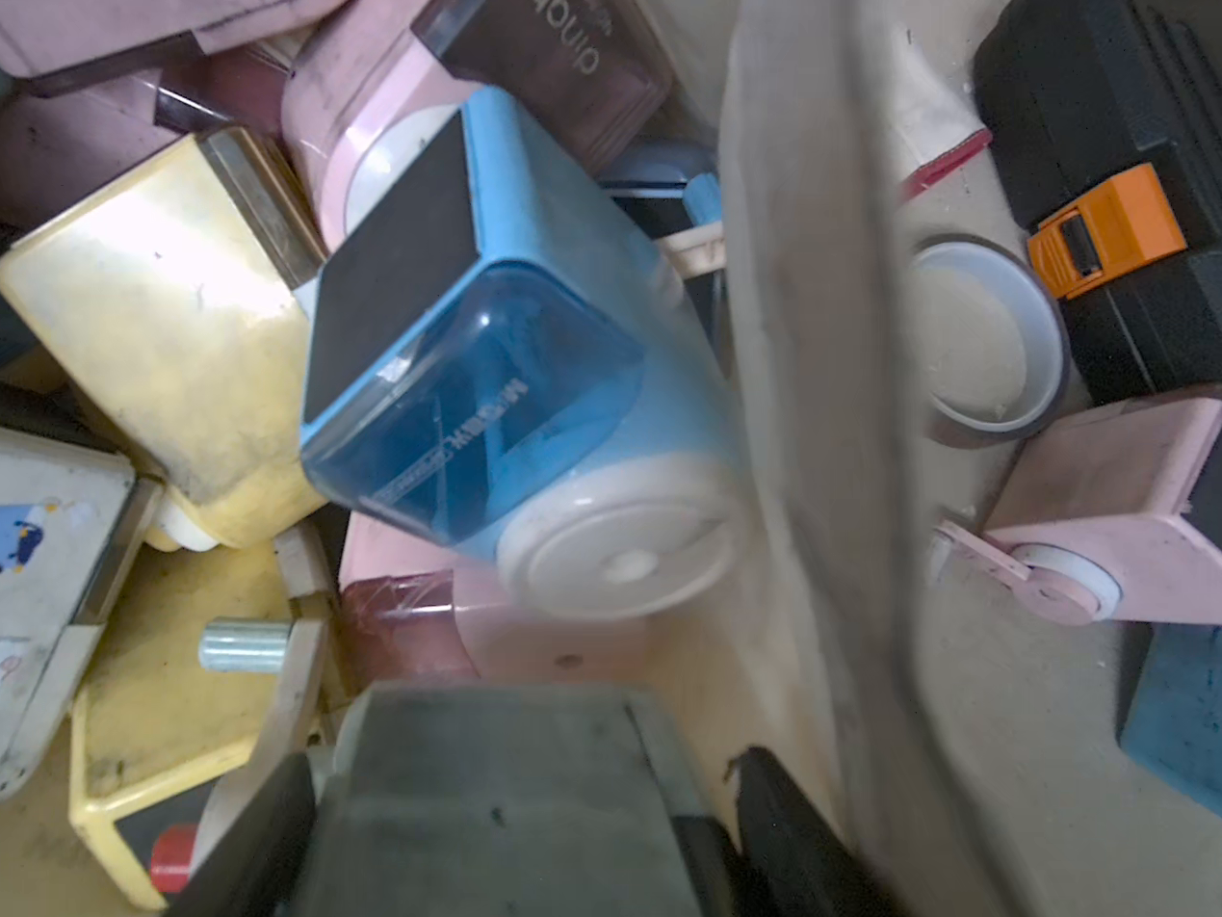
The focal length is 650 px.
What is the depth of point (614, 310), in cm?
9.9
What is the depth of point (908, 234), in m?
0.292
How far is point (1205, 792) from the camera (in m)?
0.231
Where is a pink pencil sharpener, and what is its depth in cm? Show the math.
Position in the image: (1166, 504)
Opposite edges: (1135, 619), (1138, 399)
Size in pixels = √((1138 - 1135)² + (619 - 399)²) = 220 px
Physical size ≈ 7.7 cm
Distance from the camera = focal length · physical size / size in pixels = 650 · 7.7 / 220 = 22.8 cm
